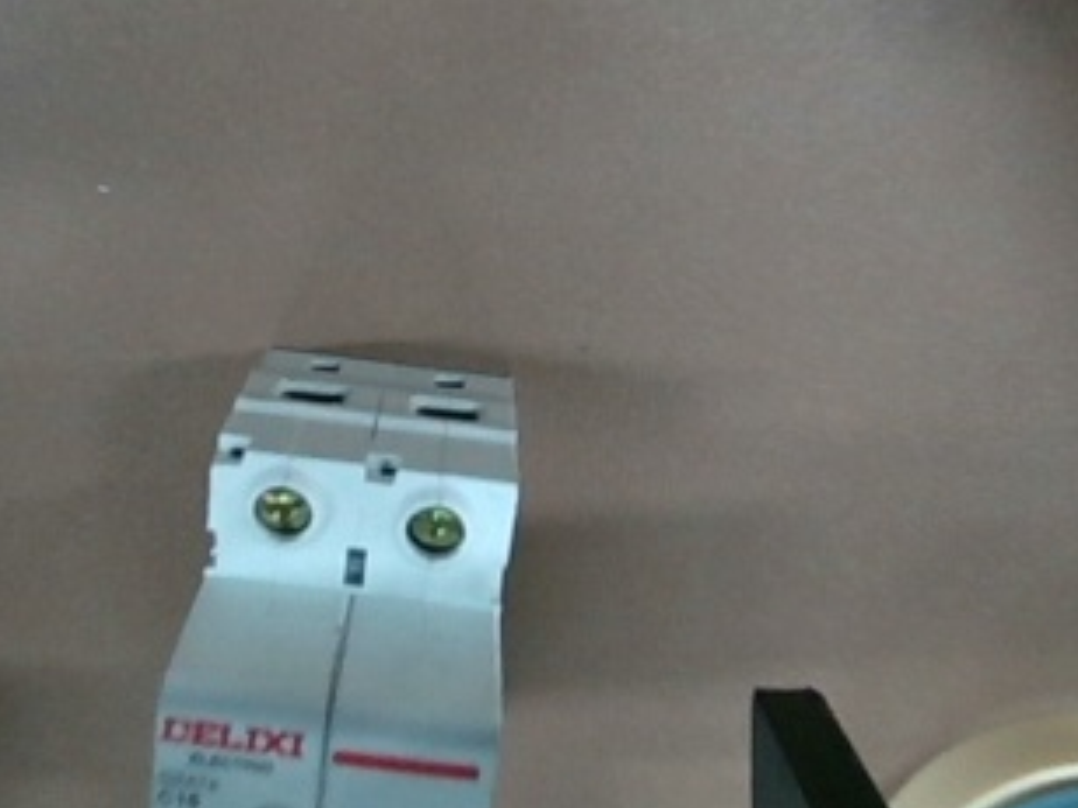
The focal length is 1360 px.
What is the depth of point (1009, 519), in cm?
19.7
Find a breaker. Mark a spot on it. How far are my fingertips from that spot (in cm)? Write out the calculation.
Where the fingertips would meet: pixel (353, 718), depth ≈ 16.4 cm
Breaker: pixel (330, 718), depth ≈ 13.9 cm
Ahead = object depth − fingertip depth = 13.9 − 16.4 = -2.5 cm
Right of the fingertips ≈ -0.1 cm
Down from the fingertips ≈ -0.9 cm
Distance = √(ahead² + right² + down²) = √((-2.5)² + (-0.1)² + (-0.9)²) = 2.7 cm
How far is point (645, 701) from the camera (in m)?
0.21
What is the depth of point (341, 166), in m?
0.19
